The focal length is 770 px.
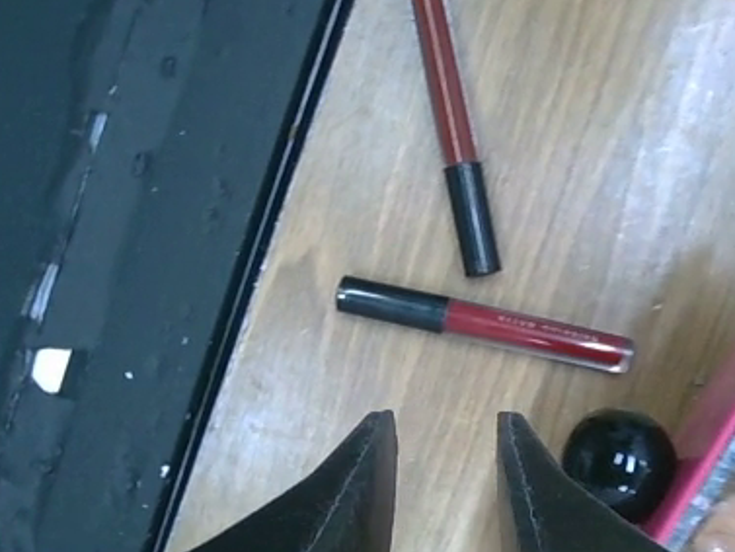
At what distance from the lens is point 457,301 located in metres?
0.263

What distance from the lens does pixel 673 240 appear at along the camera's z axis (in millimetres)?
261

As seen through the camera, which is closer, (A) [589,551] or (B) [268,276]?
(A) [589,551]

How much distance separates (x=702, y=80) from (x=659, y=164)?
33 mm

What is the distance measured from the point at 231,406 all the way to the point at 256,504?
1.45 inches

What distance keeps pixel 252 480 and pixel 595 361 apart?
0.429ft

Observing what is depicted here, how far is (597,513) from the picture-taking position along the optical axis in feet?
0.294

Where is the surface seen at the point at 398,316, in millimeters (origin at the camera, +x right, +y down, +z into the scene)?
(11, 14, 265)

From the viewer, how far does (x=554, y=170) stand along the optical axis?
26.9 centimetres

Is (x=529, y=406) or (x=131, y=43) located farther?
(x=131, y=43)

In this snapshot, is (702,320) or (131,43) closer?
(702,320)

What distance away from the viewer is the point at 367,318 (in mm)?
278

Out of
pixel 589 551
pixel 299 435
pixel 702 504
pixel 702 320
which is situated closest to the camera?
pixel 589 551

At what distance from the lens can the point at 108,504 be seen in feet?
0.954

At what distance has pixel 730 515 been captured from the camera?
0.179 meters

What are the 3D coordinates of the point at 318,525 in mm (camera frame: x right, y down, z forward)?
(-6, 30, 91)

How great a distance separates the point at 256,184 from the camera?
11.27 inches

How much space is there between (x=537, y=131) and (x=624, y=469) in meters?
0.134

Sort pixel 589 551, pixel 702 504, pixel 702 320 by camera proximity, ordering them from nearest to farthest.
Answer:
pixel 589 551 → pixel 702 504 → pixel 702 320

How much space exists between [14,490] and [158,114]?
147 mm

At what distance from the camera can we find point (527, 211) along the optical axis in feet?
0.885

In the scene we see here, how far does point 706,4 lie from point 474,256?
4.80 inches

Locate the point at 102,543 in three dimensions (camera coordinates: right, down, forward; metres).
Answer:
(-0.097, 0.099, 0.290)
